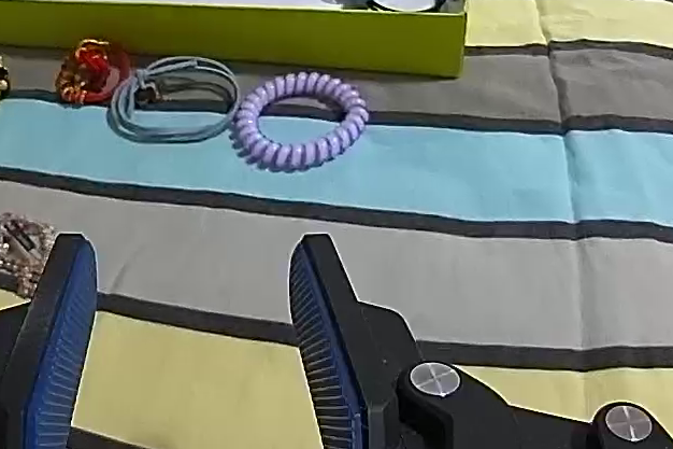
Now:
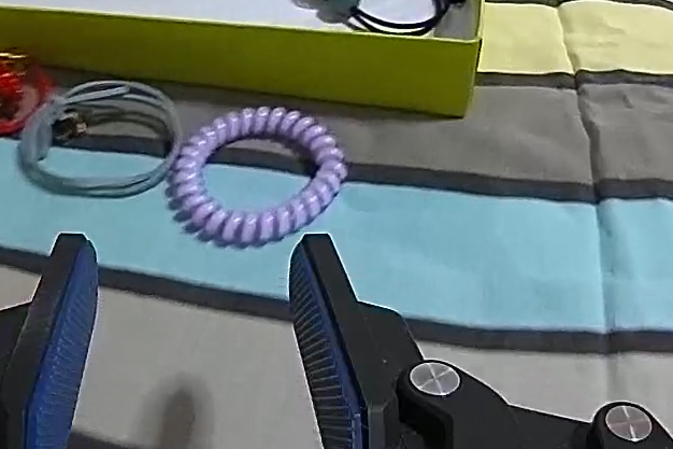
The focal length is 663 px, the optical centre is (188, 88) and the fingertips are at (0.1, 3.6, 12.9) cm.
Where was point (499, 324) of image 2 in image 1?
[490, 219]
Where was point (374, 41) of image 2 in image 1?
[387, 21]
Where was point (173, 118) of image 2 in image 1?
[233, 83]
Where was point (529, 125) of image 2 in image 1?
[510, 82]
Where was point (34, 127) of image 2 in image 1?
[121, 95]
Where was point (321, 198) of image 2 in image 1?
[350, 134]
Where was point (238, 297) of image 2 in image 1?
[292, 205]
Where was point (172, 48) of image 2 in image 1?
[228, 34]
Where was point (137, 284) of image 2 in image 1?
[212, 201]
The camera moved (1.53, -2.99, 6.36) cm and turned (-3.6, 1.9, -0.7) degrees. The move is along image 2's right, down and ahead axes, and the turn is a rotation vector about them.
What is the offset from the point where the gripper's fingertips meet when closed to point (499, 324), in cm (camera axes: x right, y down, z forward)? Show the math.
Same point in image 1: (490, 219)
Lens distortion: too large to triangulate
Depth ~ 15.7 cm
Right of the camera ~ 8.4 cm
Down from the camera ~ 6.4 cm
From the fingertips = (right, down, depth) - fingertips = (8.4, 6.4, 15.7) - (0.1, 3.6, 12.9) = (8.3, 2.8, 2.8) cm
Is that point where the fingertips would close? no
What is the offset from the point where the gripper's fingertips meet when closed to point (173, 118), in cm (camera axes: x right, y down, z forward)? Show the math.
Same point in image 1: (233, 83)
Lens distortion: small
Without the rotation = (233, 83) rotated by (3.6, -1.9, 0.7) degrees = (211, 42)
Parallax in y = 42 - 118 = -76 px
Pixels from centre = 42 - 88 = -46 px
Depth = (focal length * move down - pixels from centre * move ahead) / parallax = (663 * (-2.99) - (-46) * 6.36) / (-76) = (-1982.37 - (-292.56)) / (-76) = -1689.81 / (-76) = 22.2 cm
Right of the camera = (x - centre x) * depth / focal length = (173 - 188) * 22.2 / 663 = -0.5 cm
Down from the camera = (y - centre y) * depth / focal length = (118 - 88) * 22.2 / 663 = 1.0 cm
From the fingertips = (right, down, depth) - fingertips = (-0.5, 1.0, 22.2) - (0.1, 3.6, 12.9) = (-0.6, -2.6, 9.3) cm
Is that point where the fingertips would close? no
